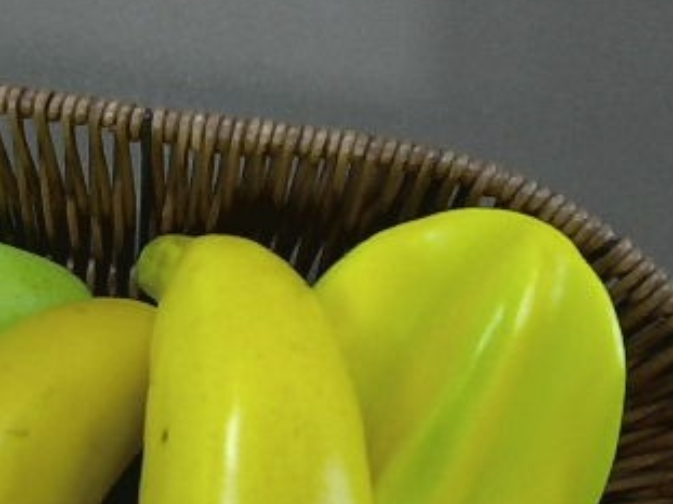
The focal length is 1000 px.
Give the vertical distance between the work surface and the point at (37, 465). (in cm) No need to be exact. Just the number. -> 9
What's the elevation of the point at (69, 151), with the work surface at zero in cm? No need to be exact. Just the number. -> 4
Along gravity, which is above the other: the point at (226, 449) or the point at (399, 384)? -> point at (226, 449)
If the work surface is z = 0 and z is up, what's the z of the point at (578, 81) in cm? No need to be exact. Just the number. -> 0
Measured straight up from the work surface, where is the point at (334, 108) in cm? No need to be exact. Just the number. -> 0
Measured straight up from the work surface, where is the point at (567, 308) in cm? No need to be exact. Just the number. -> 7
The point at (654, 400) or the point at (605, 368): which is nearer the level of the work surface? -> point at (654, 400)
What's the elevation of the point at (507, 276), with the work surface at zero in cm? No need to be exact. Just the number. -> 7
